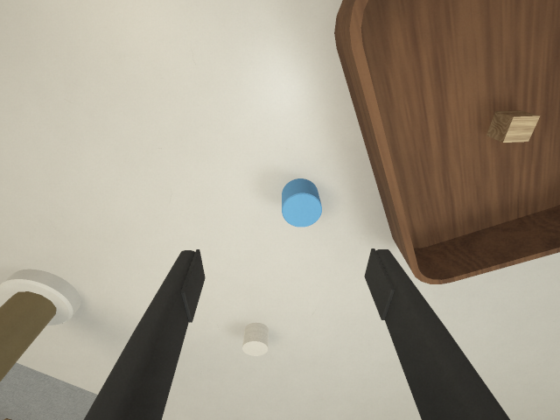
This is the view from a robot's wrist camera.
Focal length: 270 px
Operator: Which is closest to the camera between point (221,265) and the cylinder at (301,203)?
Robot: cylinder at (301,203)
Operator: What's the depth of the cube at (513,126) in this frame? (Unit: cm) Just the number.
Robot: 22.1
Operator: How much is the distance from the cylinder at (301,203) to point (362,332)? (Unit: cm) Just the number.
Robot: 27.4
